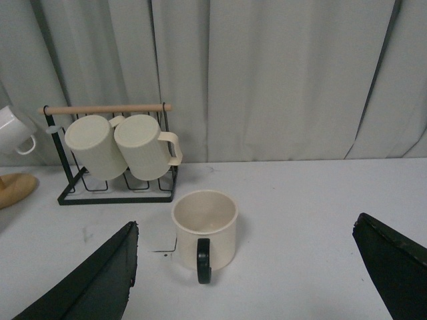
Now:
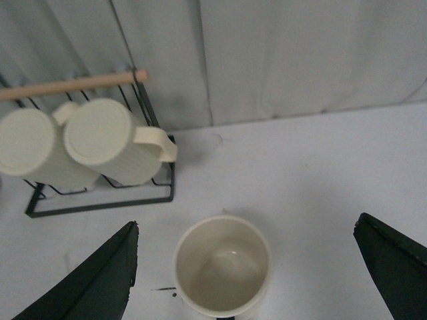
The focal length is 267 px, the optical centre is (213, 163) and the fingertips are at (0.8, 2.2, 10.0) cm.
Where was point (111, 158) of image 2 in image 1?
[141, 145]
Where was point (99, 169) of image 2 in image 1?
[131, 154]
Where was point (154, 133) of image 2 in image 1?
[171, 135]
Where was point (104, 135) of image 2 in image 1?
[140, 132]
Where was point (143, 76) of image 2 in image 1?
[168, 107]
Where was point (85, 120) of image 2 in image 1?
[130, 123]
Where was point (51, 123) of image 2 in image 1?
[108, 124]
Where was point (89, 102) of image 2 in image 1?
[133, 115]
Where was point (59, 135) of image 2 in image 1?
[110, 132]
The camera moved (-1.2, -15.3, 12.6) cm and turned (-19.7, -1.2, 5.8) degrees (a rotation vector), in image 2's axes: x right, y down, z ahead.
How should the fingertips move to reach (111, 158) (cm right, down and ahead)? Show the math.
In image 1: (141, 145)
Lens distortion: small
Without the rotation = (141, 145) rotated by (19.7, 1.2, -5.8) degrees = (135, 55)
Disparity in y = 55 - 158 = -103 px
Pixels from centre = 55 - 163 = -108 px
Depth = (focal length * move down - pixels from centre * move ahead) / disparity = (267 * (-15.3) - (-108) * 12.6) / (-103) = (-4085.1 - (-1360.8)) / (-103) = -2724.3 / (-103) = 26.4 cm
Right of the camera ≈ -10.3 cm
Down from the camera ≈ -0.5 cm
Offset = (right, down, depth) - fingertips = (-10.3, -0.5, 26.4) - (0.8, 2.2, 10.0) = (-11.1, -2.7, 16.4) cm
Between the fingers? no
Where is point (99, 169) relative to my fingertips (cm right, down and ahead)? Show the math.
In image 1: (131, 154)
Lens distortion: small
Without the rotation = (131, 154) rotated by (19.7, 1.2, -5.8) degrees = (126, 67)
Disparity in y = 67 - 169 = -102 px
Pixels from centre = 67 - 163 = -96 px
Depth = (focal length * move down - pixels from centre * move ahead) / disparity = (267 * (-15.3) - (-96) * 12.6) / (-102) = (-4085.1 - (-1209.6)) / (-102) = -2875.5 / (-102) = 28.2 cm
Right of the camera ≈ -12.2 cm
Down from the camera ≈ 0.7 cm
Offset = (right, down, depth) - fingertips = (-12.2, 0.7, 28.2) - (0.8, 2.2, 10.0) = (-13.0, -1.5, 18.2) cm
Between the fingers? no
